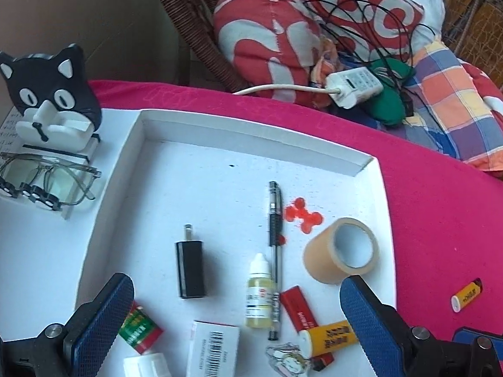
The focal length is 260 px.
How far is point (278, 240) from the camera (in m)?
0.23
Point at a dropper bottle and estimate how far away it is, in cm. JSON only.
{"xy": [259, 296], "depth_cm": 19.6}
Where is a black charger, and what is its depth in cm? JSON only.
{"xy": [190, 269], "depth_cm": 18.7}
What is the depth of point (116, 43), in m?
0.47
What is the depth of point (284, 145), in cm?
25.6
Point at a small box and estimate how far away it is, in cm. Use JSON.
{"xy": [213, 353], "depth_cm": 15.8}
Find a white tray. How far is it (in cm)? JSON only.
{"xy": [150, 130], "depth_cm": 24.4}
